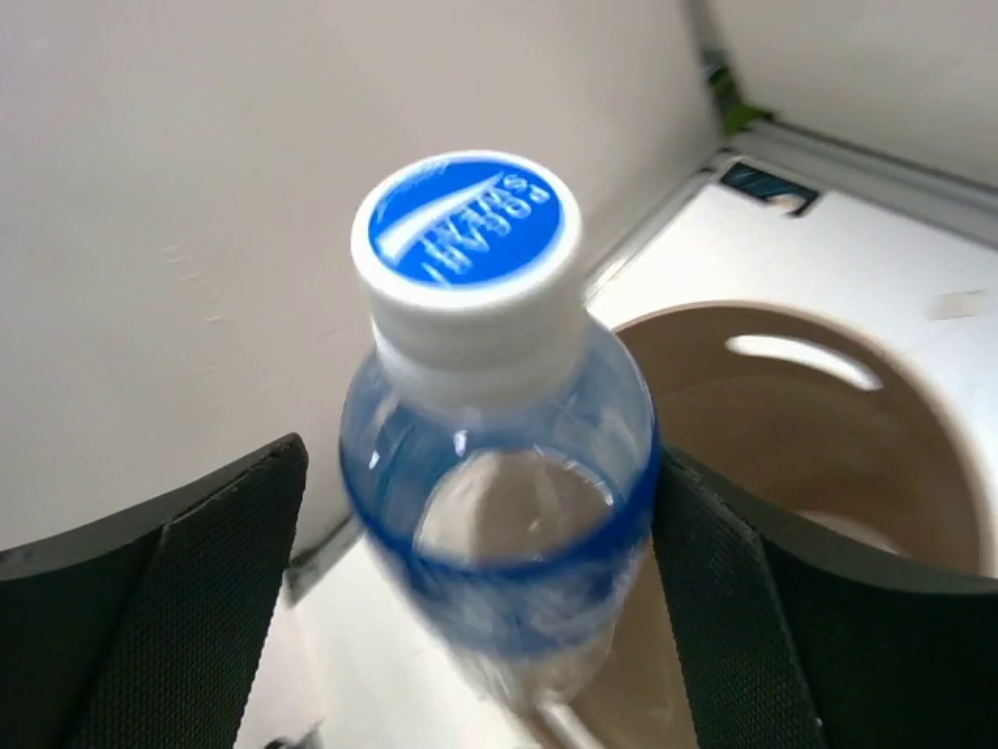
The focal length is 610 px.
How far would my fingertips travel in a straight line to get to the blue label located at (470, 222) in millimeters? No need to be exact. Looks like 74 millimeters.
